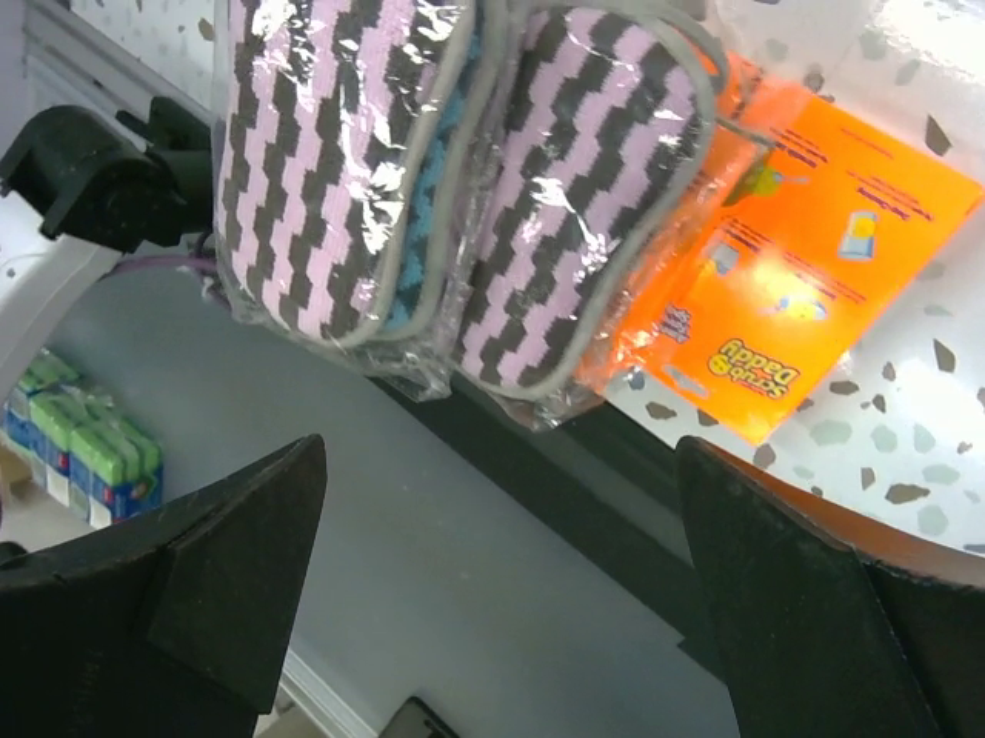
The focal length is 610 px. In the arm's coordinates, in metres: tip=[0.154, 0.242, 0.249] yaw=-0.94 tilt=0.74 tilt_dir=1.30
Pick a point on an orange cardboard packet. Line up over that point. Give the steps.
Orange cardboard packet: at (747, 308)
Where the gripper would land: (691, 309)
Offset right in the image ≈ 0.027 m
Offset up in the image ≈ 0.004 m
Image right, in the arm's axes = (cos(yaw), sin(yaw)) = (cos(-0.94), sin(-0.94)) = (0.590, -0.808)
Image up, in the arm's axes = (-sin(yaw), cos(yaw)) = (0.808, 0.590)
Move = offset right × image right + offset up × image up = 0.027 × (0.590, -0.808) + 0.004 × (0.808, 0.590) = (0.019, -0.019) m
Target = tip + move = (0.154, 0.242) + (0.019, -0.019) = (0.173, 0.223) m
Distance to move = √(0.019² + (-0.019)²) = 0.027 m
Already lined up (within 0.02 m)? 0.027 ≥ 0.02, so no
